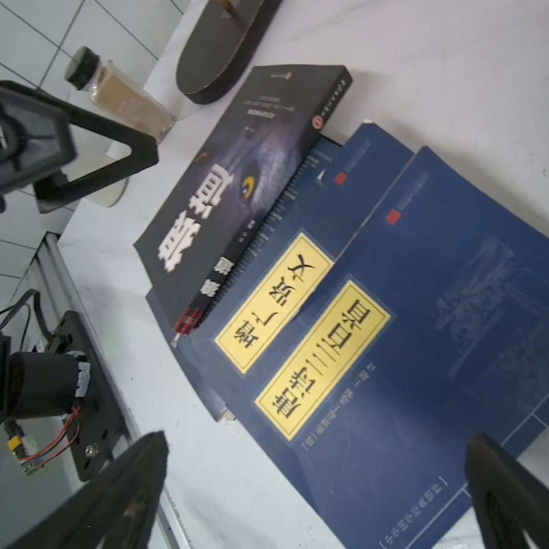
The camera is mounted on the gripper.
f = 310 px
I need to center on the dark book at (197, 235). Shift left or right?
left

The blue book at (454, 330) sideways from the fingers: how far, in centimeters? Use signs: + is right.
+7

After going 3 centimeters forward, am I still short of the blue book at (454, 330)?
yep

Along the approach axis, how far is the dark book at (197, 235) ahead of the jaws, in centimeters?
17

